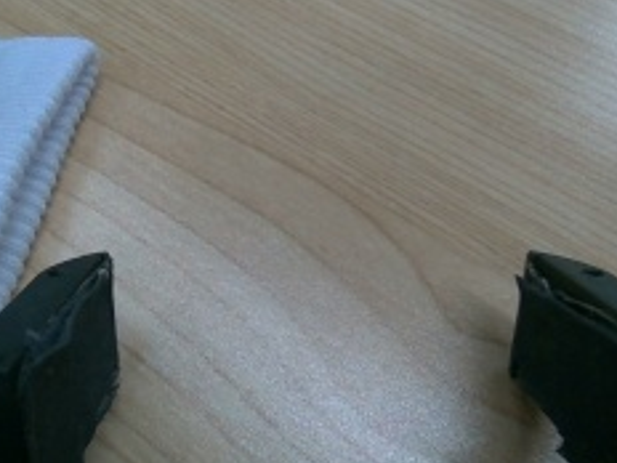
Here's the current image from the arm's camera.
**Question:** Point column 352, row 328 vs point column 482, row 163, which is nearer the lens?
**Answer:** Point column 352, row 328, by the look of it.

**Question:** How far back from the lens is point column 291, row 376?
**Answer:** 0.104 m or so.

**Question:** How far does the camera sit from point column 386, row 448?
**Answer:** It's about 0.099 m away.

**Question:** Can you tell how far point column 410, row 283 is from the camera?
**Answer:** Depth: 0.115 m.

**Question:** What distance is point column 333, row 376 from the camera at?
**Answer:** Approximately 0.105 m.

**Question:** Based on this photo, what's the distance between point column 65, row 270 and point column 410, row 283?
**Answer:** About 0.065 m apart.

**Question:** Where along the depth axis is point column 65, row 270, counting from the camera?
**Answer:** Maybe 0.081 m.

